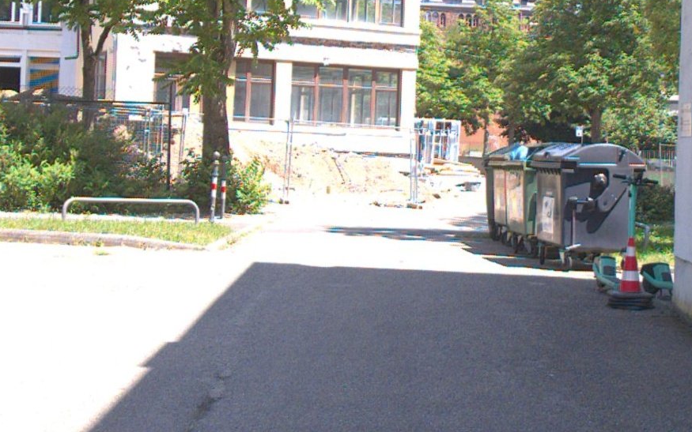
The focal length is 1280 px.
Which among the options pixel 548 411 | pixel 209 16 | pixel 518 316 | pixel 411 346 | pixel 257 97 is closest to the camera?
pixel 548 411

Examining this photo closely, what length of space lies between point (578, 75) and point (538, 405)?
185ft

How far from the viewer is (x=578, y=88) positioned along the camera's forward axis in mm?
61360

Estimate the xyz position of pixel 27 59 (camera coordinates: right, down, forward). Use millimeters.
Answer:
(-13719, -6402, 54660)

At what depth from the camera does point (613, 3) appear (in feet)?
210

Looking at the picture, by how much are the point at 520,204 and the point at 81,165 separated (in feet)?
27.7

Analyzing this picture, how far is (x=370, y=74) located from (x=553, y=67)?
12195 mm

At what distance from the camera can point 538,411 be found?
712 cm

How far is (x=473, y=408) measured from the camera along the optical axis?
7185mm

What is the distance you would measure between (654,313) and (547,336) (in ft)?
6.30

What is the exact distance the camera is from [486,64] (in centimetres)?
7370

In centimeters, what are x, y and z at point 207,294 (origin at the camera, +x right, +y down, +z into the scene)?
(-123, 67, 1144)

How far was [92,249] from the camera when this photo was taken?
15.1 metres

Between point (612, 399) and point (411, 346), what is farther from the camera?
point (411, 346)

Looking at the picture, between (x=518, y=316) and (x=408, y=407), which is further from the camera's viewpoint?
(x=518, y=316)

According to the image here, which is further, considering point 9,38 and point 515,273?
point 9,38

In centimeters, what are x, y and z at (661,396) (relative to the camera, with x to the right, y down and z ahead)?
(187, 102, 767)

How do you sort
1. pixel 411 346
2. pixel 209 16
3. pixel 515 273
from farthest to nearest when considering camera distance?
pixel 209 16
pixel 515 273
pixel 411 346

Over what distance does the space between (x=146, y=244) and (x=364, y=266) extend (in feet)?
9.42

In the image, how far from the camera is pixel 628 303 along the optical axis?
37.9 ft

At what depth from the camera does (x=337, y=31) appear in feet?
174

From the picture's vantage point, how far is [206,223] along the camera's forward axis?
18.7 meters

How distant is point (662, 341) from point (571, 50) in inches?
2301
